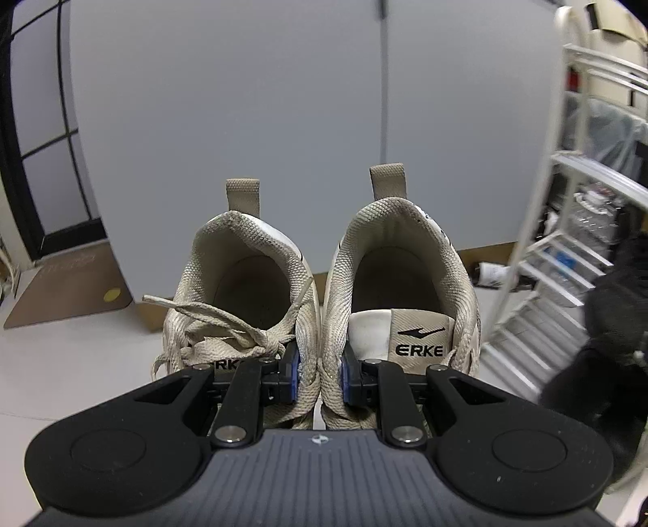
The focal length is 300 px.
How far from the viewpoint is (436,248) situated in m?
0.135

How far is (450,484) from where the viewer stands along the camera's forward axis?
0.042 metres

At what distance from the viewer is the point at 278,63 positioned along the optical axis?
0.353 meters

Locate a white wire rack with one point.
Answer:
(567, 243)

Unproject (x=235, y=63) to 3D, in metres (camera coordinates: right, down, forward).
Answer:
(-0.125, -0.297, 0.338)

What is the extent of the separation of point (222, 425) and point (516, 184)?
2.430 ft

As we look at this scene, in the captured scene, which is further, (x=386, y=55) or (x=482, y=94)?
(x=482, y=94)

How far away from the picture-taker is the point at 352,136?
1.459 ft

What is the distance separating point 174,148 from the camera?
1.265ft

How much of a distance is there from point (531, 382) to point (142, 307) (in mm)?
771

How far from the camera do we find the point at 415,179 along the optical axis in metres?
0.514

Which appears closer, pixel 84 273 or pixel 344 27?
pixel 344 27

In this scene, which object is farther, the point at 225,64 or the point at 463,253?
the point at 463,253

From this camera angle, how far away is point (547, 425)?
0.051 meters

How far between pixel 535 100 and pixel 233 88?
61.8 cm

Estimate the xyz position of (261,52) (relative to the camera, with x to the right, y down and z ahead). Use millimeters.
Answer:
(-88, -315, 336)

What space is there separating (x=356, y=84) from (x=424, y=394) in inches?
17.84

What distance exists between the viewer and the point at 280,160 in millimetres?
441
